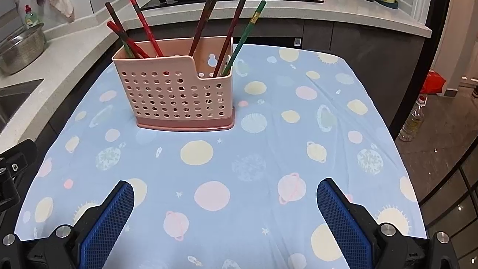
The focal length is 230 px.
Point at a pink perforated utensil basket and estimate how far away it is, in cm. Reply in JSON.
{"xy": [172, 92], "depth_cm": 34.0}
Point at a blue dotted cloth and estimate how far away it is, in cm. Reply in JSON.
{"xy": [225, 256], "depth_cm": 23.8}
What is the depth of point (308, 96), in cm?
44.0
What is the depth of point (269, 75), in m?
0.499
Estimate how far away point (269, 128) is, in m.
0.385
